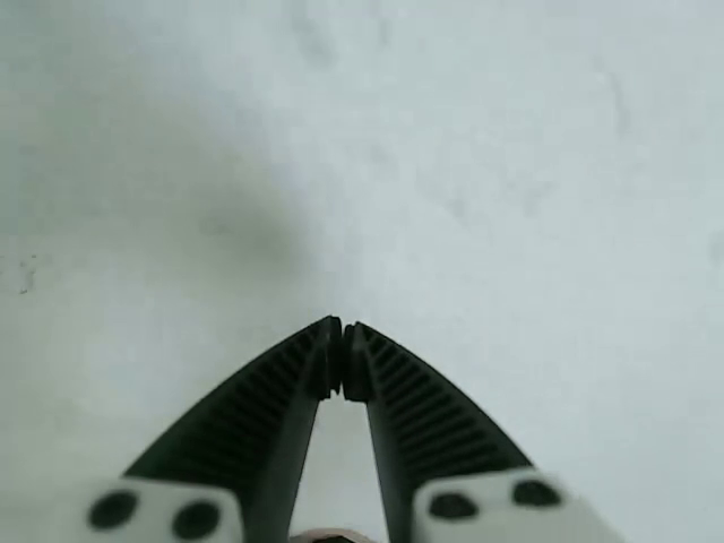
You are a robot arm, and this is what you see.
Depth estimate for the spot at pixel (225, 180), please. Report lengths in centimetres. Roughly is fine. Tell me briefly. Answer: It's roughly 15 cm from the lens.
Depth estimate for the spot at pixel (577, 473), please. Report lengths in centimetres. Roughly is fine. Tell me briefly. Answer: It's roughly 22 cm from the lens.
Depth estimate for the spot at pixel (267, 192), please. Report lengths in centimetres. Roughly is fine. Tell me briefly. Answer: It's roughly 15 cm from the lens.
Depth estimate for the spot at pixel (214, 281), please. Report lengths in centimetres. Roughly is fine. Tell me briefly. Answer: It's roughly 17 cm from the lens.
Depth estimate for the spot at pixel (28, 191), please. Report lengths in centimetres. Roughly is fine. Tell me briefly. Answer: It's roughly 16 cm from the lens.
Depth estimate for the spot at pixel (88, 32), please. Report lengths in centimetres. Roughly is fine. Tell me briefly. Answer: It's roughly 13 cm from the lens.
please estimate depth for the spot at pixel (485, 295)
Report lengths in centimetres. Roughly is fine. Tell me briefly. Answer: Roughly 18 cm.
